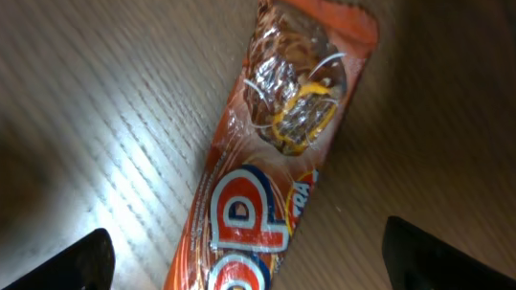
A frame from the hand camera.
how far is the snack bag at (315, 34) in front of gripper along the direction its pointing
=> around 4.4 centimetres
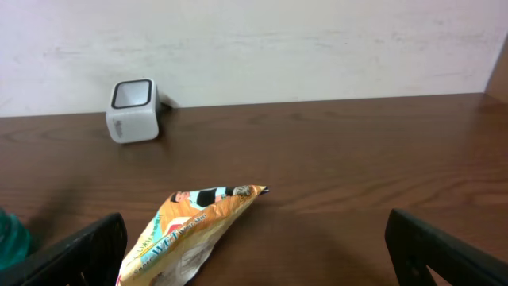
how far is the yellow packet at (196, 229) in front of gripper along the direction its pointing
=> around 9.0 centimetres
